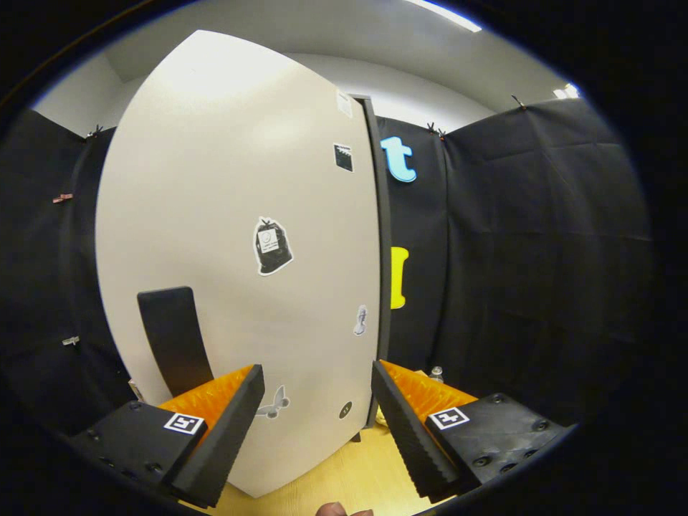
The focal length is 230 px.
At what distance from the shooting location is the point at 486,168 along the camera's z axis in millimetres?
843

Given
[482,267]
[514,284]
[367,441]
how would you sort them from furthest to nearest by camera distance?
[482,267] → [514,284] → [367,441]

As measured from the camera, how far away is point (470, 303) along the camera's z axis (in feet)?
3.147

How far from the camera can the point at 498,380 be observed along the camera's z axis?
70.5cm

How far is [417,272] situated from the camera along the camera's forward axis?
1.039 metres

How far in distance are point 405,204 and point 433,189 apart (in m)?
0.203

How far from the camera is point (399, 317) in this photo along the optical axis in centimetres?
103.1

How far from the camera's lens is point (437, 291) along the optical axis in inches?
42.29

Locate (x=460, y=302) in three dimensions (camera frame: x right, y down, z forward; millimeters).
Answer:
(565, 237, 1014)

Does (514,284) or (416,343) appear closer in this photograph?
(514,284)

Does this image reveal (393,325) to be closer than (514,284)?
No

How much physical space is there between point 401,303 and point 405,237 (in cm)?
33.5

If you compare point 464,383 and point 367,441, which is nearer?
point 367,441

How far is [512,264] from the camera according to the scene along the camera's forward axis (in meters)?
0.764

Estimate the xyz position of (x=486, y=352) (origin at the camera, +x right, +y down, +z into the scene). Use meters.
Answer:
(0.647, 0.462, 0.817)

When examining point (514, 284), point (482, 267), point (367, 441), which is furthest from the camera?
point (482, 267)

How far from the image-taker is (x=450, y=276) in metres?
1.055

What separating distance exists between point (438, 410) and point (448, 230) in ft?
3.723

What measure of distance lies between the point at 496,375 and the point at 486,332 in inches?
9.09

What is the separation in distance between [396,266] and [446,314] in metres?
0.392

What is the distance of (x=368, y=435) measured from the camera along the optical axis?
45.9 centimetres

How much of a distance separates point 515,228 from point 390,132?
75.5 cm

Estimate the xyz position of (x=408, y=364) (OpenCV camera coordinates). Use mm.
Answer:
(346, 619, 1066)
